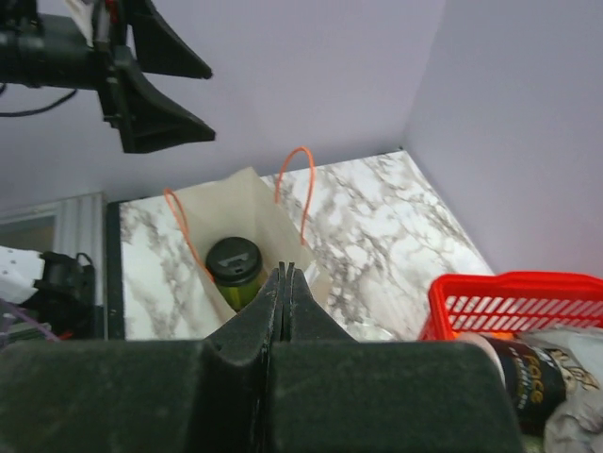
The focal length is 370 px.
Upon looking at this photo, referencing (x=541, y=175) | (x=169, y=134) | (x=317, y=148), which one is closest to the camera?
(x=169, y=134)

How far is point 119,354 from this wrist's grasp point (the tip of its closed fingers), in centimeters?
11.6

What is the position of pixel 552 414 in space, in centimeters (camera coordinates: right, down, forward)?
(29.0, 21.7, 42.6)

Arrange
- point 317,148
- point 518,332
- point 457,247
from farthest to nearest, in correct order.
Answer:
point 317,148
point 457,247
point 518,332

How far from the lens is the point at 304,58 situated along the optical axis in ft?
2.371

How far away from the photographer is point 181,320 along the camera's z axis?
0.658 m

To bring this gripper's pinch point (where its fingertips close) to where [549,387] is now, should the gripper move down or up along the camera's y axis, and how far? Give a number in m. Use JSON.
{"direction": "down", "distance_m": 0.170}

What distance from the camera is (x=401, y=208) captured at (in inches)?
33.34

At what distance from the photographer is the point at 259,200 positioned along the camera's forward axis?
0.546 metres

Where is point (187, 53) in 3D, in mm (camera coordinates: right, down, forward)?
(-122, -182, 382)

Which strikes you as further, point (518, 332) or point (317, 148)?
point (317, 148)

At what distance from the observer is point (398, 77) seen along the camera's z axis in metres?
0.828

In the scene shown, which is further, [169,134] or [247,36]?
[247,36]

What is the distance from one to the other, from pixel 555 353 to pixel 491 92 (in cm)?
45.5

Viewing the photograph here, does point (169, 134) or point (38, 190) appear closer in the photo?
point (169, 134)

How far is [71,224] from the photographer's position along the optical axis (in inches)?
30.13

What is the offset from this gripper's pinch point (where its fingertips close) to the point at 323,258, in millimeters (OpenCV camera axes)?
(46, 40, 605)

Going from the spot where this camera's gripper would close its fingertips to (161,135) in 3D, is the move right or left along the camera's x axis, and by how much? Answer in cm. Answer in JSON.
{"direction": "left", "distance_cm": 12.8}

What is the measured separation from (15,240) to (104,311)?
10.91 inches

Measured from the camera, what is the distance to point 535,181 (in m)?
0.624

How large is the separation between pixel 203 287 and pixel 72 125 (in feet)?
1.268

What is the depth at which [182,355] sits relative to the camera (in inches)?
1.32

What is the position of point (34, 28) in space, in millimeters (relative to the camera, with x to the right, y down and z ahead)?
(-208, -154, 282)

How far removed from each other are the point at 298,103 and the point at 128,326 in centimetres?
55.3

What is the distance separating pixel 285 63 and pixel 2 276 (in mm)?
578

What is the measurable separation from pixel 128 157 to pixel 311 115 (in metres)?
0.404

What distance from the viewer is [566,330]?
0.473 meters
